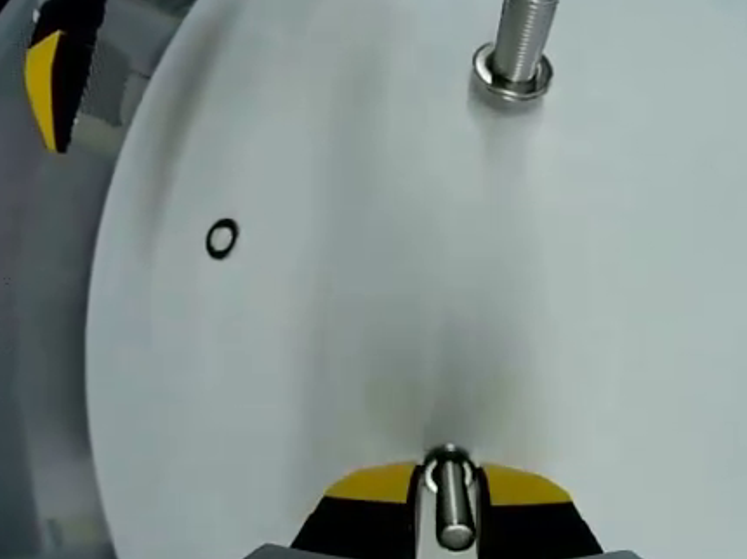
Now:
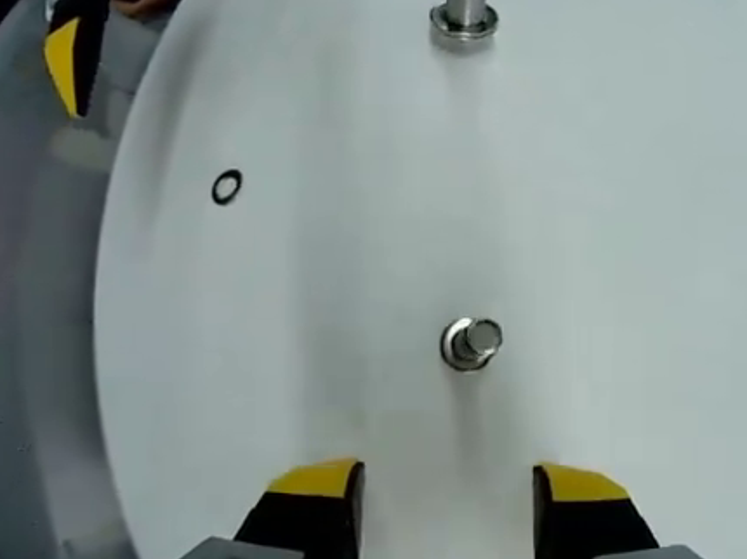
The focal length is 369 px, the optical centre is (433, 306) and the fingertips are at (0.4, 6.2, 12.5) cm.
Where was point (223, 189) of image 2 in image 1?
[218, 241]
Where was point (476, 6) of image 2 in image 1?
[531, 62]
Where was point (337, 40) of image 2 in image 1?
[365, 71]
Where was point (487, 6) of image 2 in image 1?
[542, 57]
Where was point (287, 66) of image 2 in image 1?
[303, 97]
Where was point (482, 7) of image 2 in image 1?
[536, 62]
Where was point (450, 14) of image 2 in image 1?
[497, 64]
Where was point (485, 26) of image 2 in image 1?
[536, 86]
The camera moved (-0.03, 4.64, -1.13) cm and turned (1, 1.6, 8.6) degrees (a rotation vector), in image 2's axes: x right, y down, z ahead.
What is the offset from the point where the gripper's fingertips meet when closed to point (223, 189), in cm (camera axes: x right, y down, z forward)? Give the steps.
Match in image 1: (218, 241)
Lens distortion: too large to triangulate
Depth by eye ~ 15.7 cm
Right of the camera ~ -10.5 cm
Down from the camera ~ -5.9 cm
From the fingertips = (right, down, depth) - fingertips = (-10.5, -5.9, 15.7) - (0.4, 6.2, 12.5) = (-10.9, -12.1, 3.2) cm
Between the fingers? no
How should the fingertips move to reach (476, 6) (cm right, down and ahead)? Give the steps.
Match in image 1: (531, 62)
Lens distortion: too large to triangulate
Depth by eye ~ 13.7 cm
Right of the camera ~ 2.2 cm
Down from the camera ~ -14.9 cm
From the fingertips = (right, down, depth) - fingertips = (2.2, -14.9, 13.7) - (0.4, 6.2, 12.5) = (1.8, -21.1, 1.2) cm
Between the fingers? no
